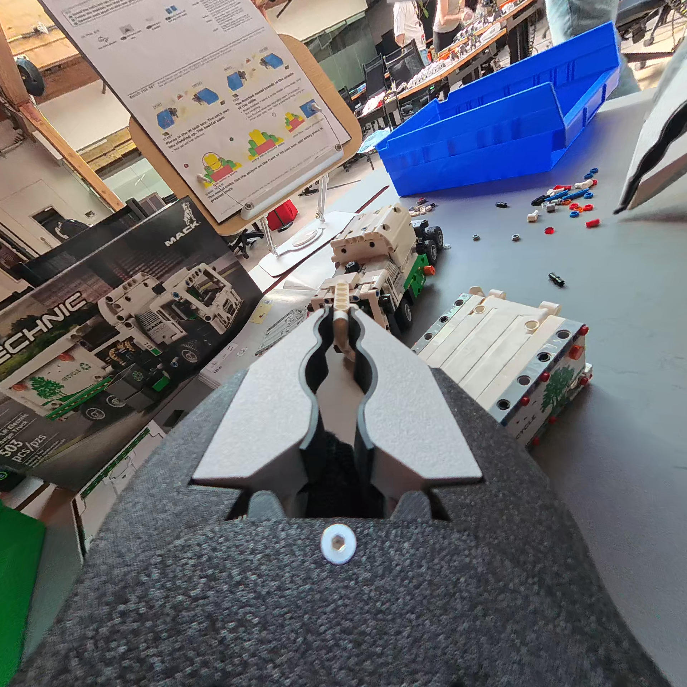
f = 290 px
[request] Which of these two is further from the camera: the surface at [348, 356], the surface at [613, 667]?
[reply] surface at [348, 356]
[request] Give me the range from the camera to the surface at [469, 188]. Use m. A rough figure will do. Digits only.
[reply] 0.47
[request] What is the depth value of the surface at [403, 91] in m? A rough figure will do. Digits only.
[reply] 2.86
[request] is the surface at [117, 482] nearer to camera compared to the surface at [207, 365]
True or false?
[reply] true
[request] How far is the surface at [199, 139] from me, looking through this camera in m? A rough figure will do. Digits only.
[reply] 0.47
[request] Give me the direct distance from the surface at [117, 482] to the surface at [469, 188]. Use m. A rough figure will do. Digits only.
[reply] 0.63
